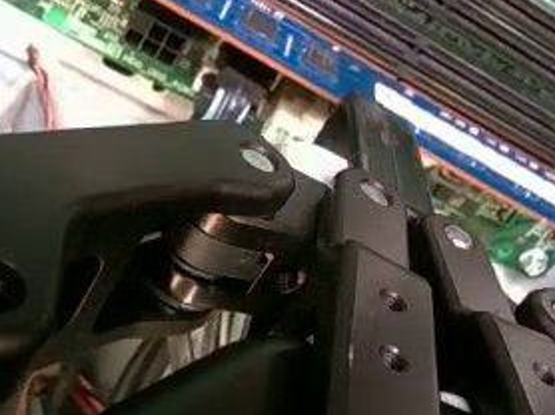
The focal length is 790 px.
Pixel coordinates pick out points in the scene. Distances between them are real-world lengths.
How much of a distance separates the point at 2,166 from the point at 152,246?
1.13 inches

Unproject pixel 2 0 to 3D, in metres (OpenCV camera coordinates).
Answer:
(-0.069, -0.052, 0.200)

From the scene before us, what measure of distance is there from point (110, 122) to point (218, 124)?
10.9 cm

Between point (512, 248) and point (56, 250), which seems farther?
point (512, 248)

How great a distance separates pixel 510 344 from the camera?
9.5cm

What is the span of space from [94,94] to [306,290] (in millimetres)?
127

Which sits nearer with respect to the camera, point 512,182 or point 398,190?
point 398,190

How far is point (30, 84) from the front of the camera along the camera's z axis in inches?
8.36

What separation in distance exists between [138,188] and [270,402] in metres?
0.03

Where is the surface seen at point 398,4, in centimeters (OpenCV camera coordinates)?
(2.8, -4.8, 18.1)

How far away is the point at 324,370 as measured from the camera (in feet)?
0.26

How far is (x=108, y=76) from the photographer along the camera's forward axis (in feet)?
0.69

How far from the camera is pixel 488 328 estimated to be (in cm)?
9.8

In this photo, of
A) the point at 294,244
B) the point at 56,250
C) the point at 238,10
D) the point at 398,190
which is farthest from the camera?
the point at 238,10

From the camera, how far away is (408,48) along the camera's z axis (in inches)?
7.17

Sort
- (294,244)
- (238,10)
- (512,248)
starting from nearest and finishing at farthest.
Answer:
(294,244) < (238,10) < (512,248)

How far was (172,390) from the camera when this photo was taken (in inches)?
3.04

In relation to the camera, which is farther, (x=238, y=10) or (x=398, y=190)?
(x=238, y=10)

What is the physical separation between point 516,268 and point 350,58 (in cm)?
8.4

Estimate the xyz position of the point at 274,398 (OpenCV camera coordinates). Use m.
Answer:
(0.000, 0.019, 0.081)

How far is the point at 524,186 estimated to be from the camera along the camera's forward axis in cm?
17.4

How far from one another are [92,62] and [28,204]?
133 millimetres

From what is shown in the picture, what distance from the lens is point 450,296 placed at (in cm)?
10.9
